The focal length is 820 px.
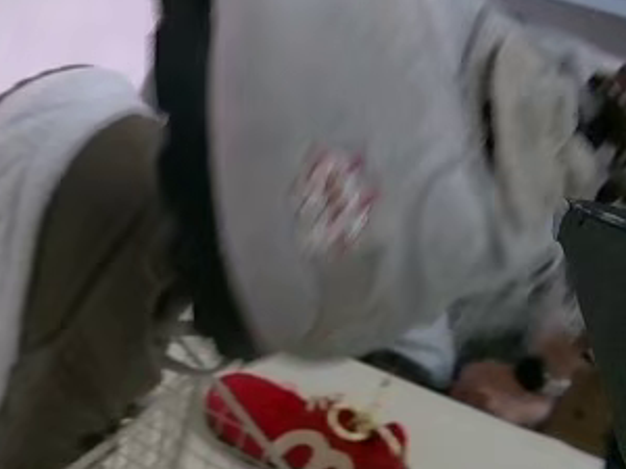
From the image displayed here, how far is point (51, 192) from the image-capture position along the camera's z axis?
11.58 inches

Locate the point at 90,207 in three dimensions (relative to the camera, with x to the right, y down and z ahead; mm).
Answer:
(-81, -10, 294)

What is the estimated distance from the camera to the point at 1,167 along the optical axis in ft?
0.964

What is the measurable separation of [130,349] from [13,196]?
0.236ft

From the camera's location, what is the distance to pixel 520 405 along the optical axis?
1.041 meters

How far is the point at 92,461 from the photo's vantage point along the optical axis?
326 millimetres

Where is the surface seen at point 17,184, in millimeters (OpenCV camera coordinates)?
(-110, -18, 294)

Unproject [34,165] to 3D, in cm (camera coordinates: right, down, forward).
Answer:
(-10.3, -2.5, 29.3)

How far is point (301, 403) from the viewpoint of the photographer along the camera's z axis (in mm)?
663

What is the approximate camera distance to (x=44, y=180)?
0.294 m

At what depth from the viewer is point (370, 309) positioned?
191 millimetres

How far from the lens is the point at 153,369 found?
1.053 ft

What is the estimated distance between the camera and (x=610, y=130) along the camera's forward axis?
0.824ft
